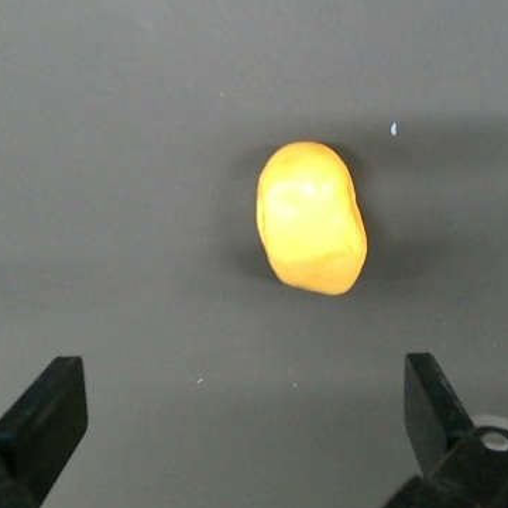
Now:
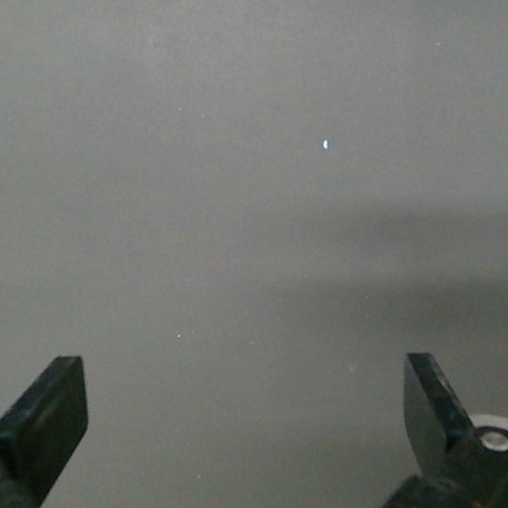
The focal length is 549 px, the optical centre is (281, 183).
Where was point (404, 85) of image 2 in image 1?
[507, 39]
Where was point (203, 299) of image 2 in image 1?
[228, 336]
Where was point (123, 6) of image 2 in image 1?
out of view
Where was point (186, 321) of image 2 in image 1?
[206, 363]
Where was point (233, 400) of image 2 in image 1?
[270, 454]
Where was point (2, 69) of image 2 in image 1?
out of view
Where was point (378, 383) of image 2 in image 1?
hidden
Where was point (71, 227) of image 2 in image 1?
[40, 251]
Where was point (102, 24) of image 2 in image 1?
out of view
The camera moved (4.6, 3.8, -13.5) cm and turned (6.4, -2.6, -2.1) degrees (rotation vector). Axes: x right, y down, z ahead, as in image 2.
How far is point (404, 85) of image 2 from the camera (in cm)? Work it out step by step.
Match in image 1: (507, 39)
Lens distortion: small
With the camera's turn undone = (507, 39) rotated by (-6.4, 2.6, 2.1) degrees = (535, 109)
Shift in x = 535 - 404 = 131 px
Pixels from centre = 535 - 281 = 254 px
Depth = (focal length · move right - pixels from centre · move ahead) / shift = (549 · 4.6 - 254 · (-13.5)) / 131 = (2525.4 - (-3429)) / 131 = 5954.4 / 131 = 45.5 cm
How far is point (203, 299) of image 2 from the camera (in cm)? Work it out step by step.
Match in image 1: (228, 336)
Lens distortion: small
With the camera's turn undone = (228, 336) rotated by (-6.4, 2.6, 2.1) degrees = (245, 402)
Shift in y = 402 - 299 = 103 px
Pixels from centre = 402 - 183 = 219 px
Depth = (focal length · move down - pixels from centre · move ahead) / shift = (549 · 3.8 - 219 · (-13.5)) / 103 = (2086.2 - (-2956.5)) / 103 = 5042.7 / 103 = 49.0 cm
